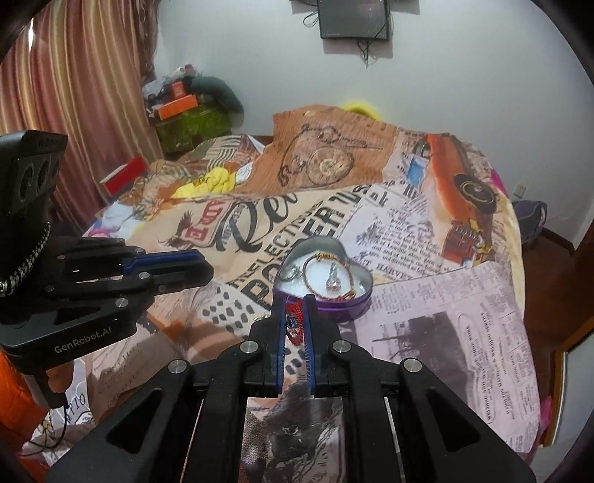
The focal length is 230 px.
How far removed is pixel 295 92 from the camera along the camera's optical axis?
4.237 ft

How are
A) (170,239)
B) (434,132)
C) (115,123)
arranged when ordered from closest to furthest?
(170,239)
(434,132)
(115,123)

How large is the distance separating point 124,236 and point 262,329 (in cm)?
76.6

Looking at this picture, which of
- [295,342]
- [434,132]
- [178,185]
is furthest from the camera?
[434,132]

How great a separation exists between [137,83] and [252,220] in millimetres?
1905

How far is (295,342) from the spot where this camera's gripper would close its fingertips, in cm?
8.3

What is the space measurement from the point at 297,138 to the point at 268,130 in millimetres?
1161

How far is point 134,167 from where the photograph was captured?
1.002 m

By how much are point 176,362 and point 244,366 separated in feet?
0.080

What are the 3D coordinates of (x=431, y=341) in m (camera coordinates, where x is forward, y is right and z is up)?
(0.184, 0.143, -0.096)

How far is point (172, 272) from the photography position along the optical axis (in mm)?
130

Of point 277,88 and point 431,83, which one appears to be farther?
point 277,88

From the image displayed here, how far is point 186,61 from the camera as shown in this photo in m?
1.353

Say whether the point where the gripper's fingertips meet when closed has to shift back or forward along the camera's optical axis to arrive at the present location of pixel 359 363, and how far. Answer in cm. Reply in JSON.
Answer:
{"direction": "back", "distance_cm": 6.0}

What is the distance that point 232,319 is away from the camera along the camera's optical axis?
0.221m

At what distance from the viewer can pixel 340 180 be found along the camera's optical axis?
1.776 ft

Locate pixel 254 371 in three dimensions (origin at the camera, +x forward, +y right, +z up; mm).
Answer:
(69, -12, -43)

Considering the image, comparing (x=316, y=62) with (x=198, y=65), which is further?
(x=198, y=65)

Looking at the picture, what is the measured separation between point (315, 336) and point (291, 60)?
161.0cm

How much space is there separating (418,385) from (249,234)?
0.330 meters

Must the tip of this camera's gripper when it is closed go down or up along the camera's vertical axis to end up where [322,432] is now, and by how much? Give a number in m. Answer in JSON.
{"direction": "down", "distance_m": 0.095}

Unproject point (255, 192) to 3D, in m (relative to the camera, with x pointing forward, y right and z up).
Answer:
(0.623, -0.093, 0.147)

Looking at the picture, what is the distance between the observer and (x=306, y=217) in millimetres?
339

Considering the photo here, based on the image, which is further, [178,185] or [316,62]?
[316,62]

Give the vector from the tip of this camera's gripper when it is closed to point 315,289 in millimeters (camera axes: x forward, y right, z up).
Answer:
(99, 25, -8)

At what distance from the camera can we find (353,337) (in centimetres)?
20.4

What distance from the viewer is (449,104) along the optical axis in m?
0.884
